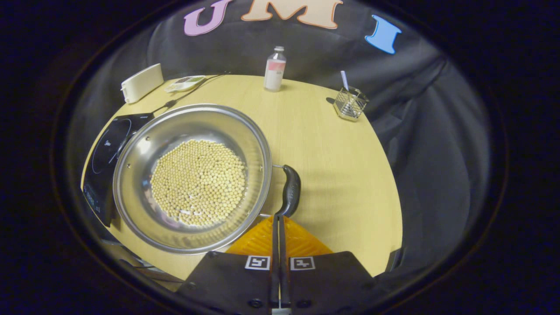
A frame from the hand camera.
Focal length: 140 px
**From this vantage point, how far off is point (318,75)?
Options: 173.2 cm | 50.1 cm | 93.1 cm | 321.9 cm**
50.1 cm

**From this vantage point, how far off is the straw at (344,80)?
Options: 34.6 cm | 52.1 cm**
34.6 cm

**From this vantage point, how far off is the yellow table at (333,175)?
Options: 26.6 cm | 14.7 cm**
26.6 cm

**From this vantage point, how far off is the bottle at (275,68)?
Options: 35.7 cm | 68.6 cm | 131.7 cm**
35.7 cm

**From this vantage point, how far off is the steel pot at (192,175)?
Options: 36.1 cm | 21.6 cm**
21.6 cm

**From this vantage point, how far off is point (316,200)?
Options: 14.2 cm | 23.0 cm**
23.0 cm

